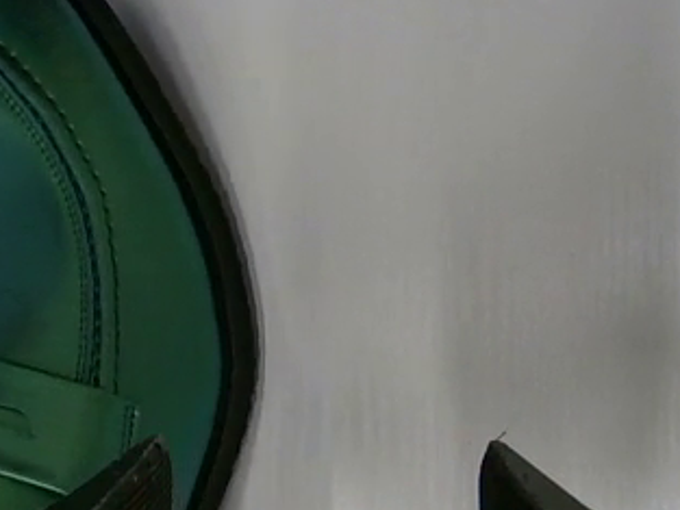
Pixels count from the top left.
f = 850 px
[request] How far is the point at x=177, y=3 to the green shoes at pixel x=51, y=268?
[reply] Estimated: 10.1 cm.
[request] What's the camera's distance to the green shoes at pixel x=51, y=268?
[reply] Its depth is about 23.9 cm.
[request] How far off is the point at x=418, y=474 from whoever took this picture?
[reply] I'd estimate 24.5 cm.
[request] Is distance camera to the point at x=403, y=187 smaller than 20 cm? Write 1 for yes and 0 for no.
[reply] 0
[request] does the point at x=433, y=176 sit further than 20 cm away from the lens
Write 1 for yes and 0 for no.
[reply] 1
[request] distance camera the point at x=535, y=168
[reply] 23.1 cm, roughly.
